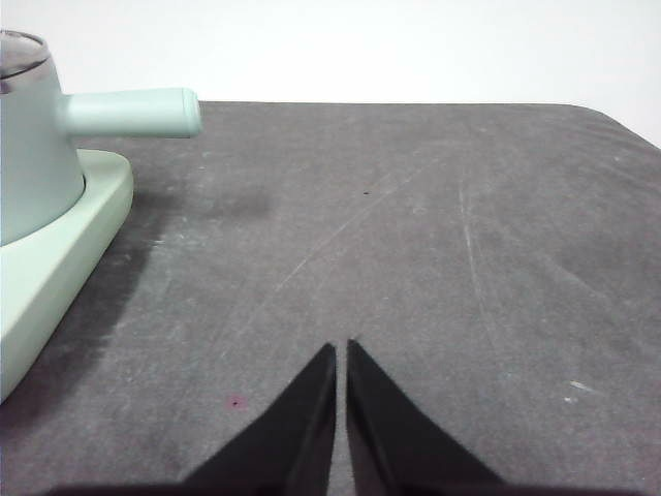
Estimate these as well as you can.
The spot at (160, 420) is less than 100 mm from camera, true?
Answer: Nope.
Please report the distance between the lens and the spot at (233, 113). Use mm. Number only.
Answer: 651
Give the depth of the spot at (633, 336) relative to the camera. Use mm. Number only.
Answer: 305
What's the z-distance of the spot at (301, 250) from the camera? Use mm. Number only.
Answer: 373
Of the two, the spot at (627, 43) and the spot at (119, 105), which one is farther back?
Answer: spot at (627, 43)
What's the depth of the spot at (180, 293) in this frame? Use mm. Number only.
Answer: 323
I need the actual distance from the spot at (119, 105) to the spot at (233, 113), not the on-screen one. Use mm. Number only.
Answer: 372
